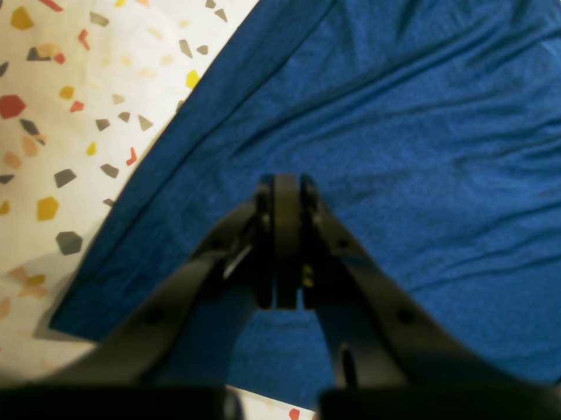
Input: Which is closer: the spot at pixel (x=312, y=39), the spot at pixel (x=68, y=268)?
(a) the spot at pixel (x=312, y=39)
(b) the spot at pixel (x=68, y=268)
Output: b
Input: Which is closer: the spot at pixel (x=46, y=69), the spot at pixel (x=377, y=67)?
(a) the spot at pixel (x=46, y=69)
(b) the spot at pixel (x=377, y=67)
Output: a
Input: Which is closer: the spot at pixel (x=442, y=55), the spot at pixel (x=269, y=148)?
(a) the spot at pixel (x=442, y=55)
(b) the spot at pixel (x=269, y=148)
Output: b
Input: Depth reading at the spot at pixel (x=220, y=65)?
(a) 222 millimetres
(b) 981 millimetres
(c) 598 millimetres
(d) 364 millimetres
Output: a
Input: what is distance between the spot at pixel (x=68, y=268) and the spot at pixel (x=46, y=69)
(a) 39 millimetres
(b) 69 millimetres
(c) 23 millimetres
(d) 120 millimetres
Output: d
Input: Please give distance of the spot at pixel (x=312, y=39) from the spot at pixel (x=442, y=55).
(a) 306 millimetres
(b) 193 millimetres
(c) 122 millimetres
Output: c
